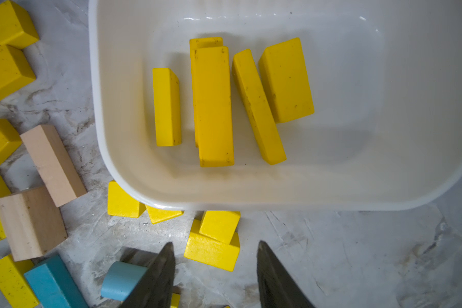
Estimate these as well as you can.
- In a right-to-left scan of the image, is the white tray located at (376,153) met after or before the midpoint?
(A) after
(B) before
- B
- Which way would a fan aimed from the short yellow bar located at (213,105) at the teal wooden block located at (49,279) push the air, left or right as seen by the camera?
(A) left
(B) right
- A
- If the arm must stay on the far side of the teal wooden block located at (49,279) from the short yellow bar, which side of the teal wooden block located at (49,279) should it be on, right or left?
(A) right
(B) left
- B
